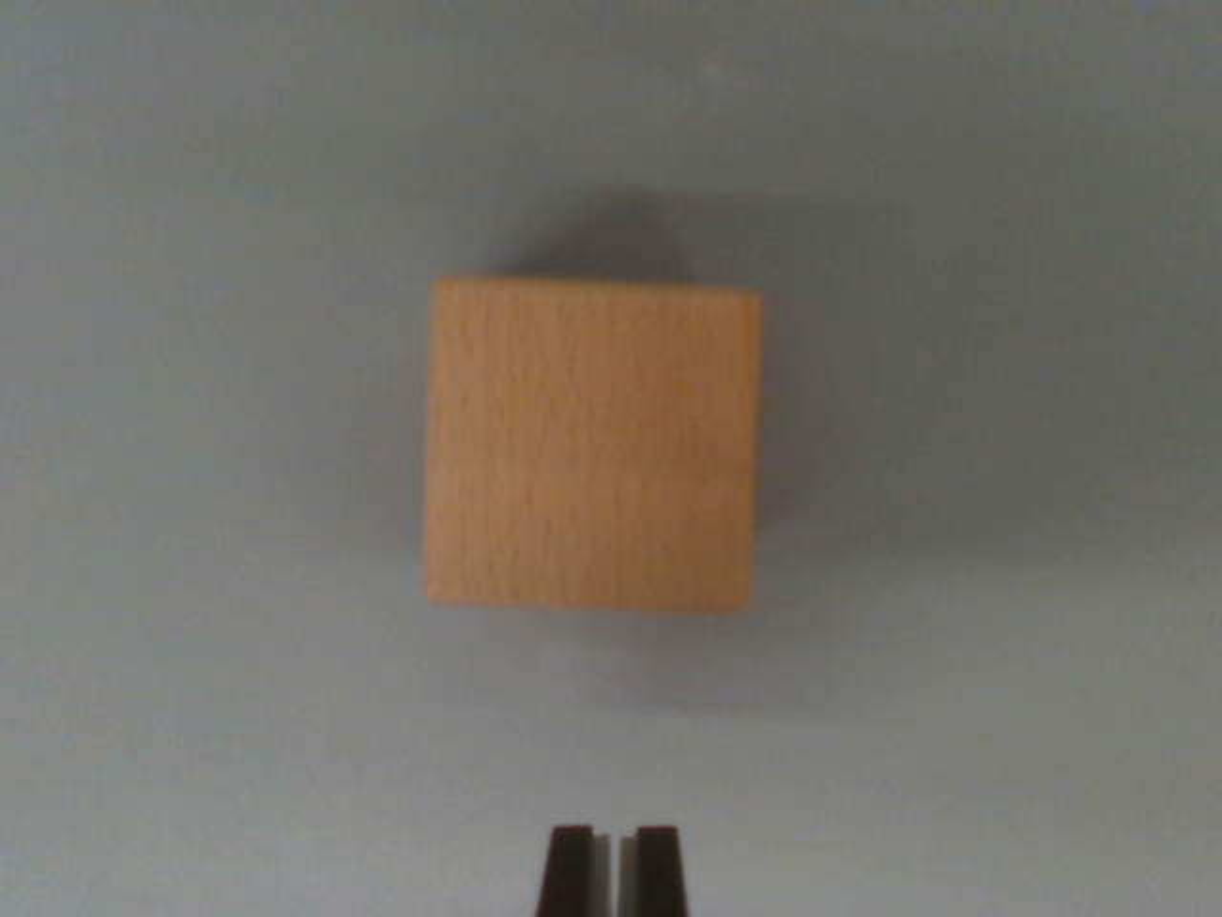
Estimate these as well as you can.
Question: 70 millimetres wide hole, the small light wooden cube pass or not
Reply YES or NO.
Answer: YES.

